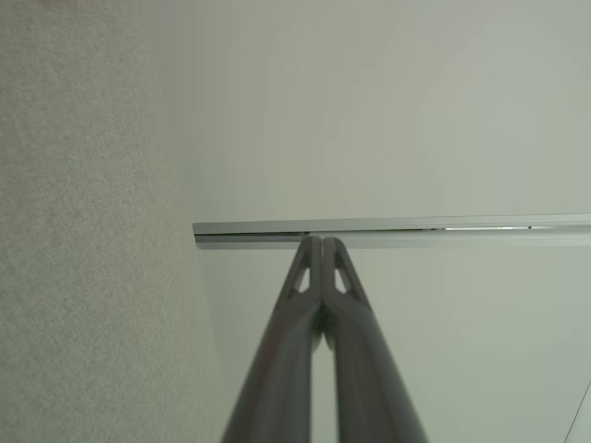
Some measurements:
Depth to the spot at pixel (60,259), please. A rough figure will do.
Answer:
around 20 centimetres
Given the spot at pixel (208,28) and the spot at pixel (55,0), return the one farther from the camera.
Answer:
the spot at pixel (208,28)
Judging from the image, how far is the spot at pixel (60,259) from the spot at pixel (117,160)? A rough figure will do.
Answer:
around 9 centimetres
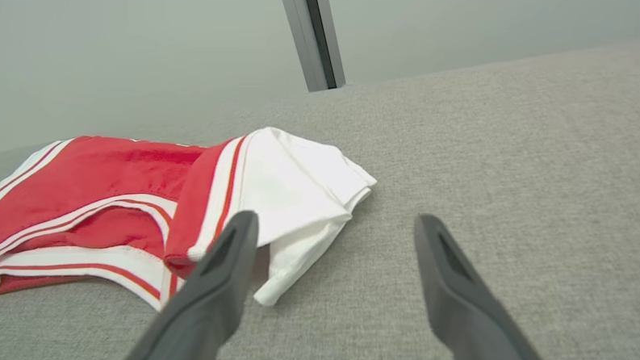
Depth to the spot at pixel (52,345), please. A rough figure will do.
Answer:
around 20 centimetres
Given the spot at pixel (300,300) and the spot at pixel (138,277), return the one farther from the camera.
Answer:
the spot at pixel (138,277)
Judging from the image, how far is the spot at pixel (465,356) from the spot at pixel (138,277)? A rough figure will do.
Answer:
around 19 centimetres
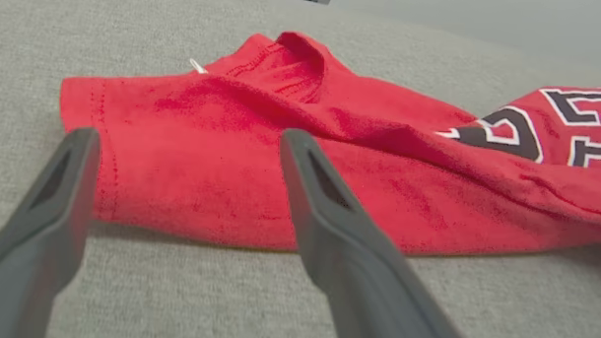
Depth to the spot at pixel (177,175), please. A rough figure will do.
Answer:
around 17 centimetres
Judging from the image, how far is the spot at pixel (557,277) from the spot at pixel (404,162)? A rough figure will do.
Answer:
around 9 centimetres
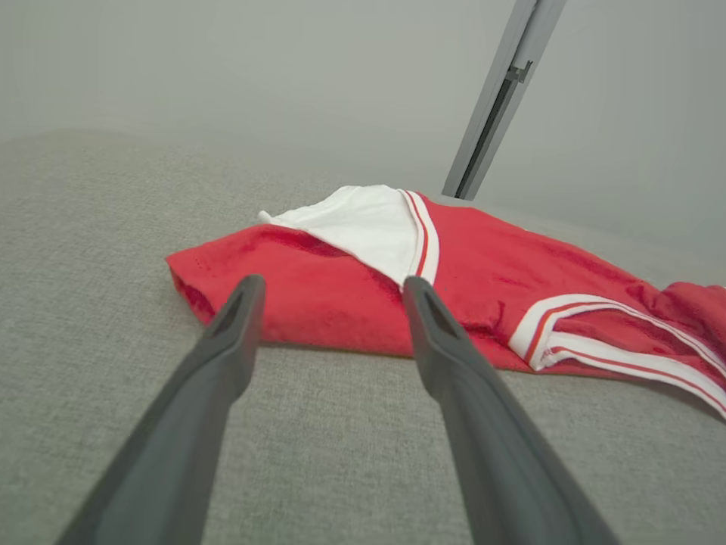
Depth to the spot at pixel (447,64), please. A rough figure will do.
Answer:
around 60 centimetres
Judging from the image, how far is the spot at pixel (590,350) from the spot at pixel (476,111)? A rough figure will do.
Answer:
around 53 centimetres
